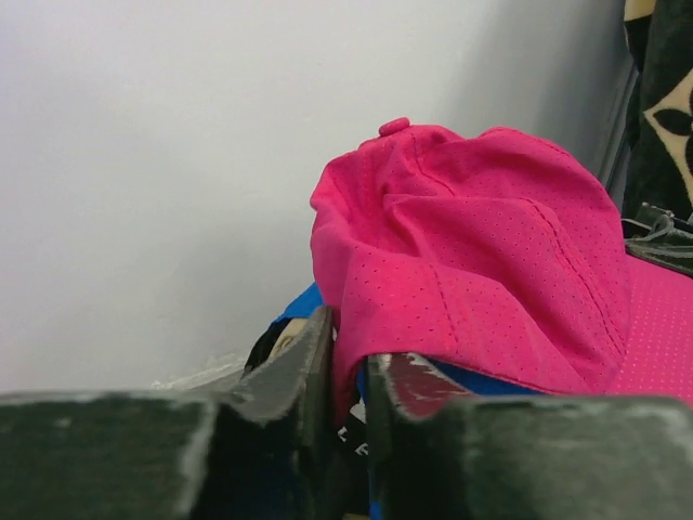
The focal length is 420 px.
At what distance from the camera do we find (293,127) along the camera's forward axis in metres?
0.405

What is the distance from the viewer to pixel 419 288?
0.380 ft

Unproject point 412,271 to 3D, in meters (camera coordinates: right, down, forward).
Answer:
(0.017, 0.003, 0.120)

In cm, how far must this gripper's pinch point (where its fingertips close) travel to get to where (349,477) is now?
6.1

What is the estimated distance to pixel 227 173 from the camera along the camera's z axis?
1.289 feet

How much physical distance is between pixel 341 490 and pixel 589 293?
0.118 m

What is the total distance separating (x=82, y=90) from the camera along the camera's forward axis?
0.314 m

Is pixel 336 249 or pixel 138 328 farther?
pixel 138 328

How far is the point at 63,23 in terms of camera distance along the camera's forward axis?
292 mm

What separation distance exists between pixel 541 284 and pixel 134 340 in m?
0.406

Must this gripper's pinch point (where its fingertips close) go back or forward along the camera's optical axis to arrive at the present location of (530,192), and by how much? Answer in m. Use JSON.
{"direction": "forward", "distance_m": 0.037}

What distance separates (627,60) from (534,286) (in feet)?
2.198

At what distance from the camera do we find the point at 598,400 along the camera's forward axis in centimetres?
3.3

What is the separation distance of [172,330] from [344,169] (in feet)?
1.088

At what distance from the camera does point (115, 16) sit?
30.4 centimetres

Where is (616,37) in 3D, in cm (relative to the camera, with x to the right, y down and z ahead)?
(37.5, -31.5, 59.4)

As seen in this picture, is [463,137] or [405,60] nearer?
[405,60]

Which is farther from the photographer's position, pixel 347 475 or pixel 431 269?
pixel 347 475

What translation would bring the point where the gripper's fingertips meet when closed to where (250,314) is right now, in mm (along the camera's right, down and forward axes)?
(-113, 43, 326)

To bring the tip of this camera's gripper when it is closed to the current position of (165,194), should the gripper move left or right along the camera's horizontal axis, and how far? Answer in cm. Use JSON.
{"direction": "left", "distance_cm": 16.5}

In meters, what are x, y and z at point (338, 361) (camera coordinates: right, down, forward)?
(-0.004, 0.027, 0.112)

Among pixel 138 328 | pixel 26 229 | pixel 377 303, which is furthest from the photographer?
pixel 138 328

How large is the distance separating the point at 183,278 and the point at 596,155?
676 mm

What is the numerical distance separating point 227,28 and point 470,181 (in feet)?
0.872

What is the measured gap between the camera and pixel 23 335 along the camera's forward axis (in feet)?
1.230

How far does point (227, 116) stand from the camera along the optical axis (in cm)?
37.1

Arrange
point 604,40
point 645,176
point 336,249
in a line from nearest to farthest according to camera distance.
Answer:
1. point 336,249
2. point 645,176
3. point 604,40
